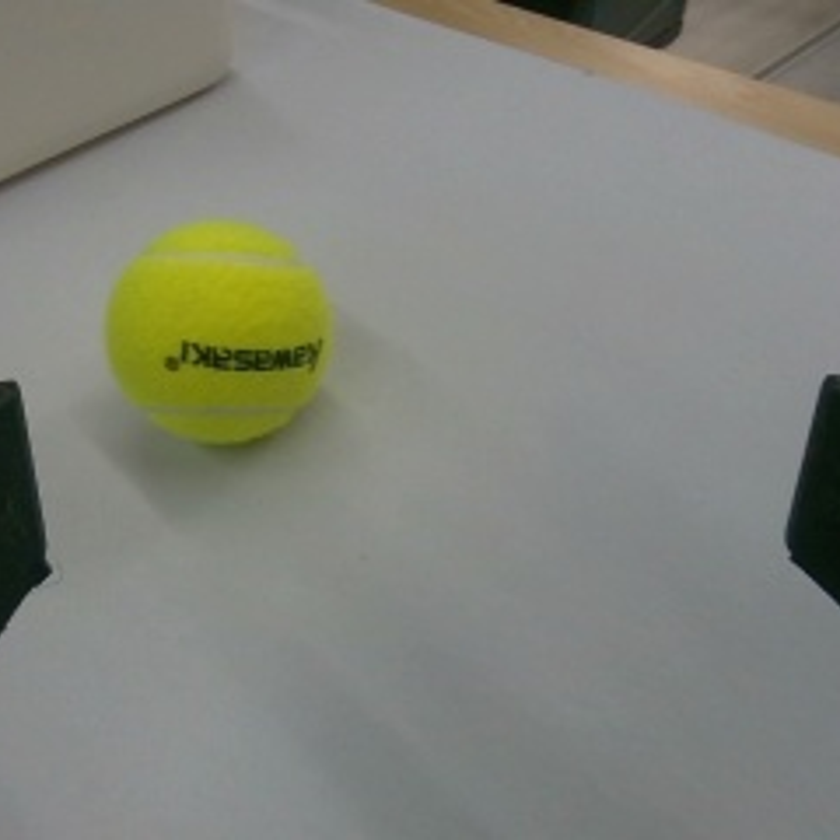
[request] Set the gripper width for the tennis ball: how wide is it? Use a full sentence.
[reply] A gripper closing on the tennis ball needs an opening of about 63 mm.
